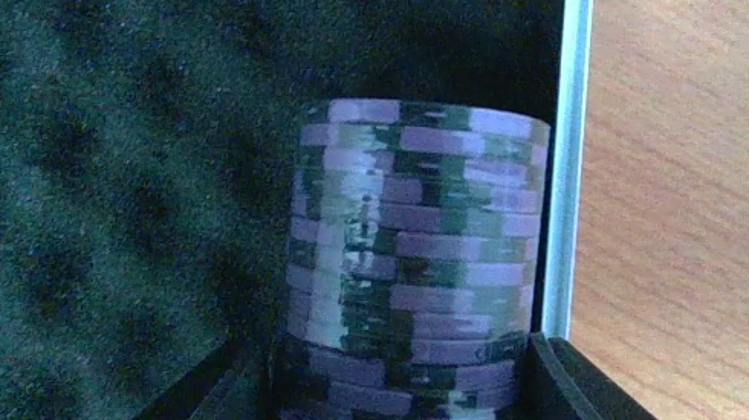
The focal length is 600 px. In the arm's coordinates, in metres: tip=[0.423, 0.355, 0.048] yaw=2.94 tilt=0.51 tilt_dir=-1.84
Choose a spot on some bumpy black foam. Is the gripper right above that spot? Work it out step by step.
Bumpy black foam: at (103, 84)
Spot straight below the gripper: (394, 368)
Offset right in the picture ≈ -0.055 m
Offset up in the picture ≈ 0.047 m
Picture right, in the arm's axes = (cos(yaw), sin(yaw)) = (cos(2.94), sin(2.94)) = (-0.980, 0.200)
Picture up, in the arm's axes = (-sin(yaw), cos(yaw)) = (-0.200, -0.980)
Move = offset right · picture right + offset up · picture up = -0.055 · (-0.980, 0.200) + 0.047 · (-0.200, -0.980) = (0.044, -0.057) m
Goal = tip + move = (0.423, 0.355) + (0.044, -0.057) = (0.467, 0.298) m
Distance to move = √(0.044² + (-0.057)²) = 0.072 m
Lined up (within 0.02 m)? 0.072 ≥ 0.02, so no
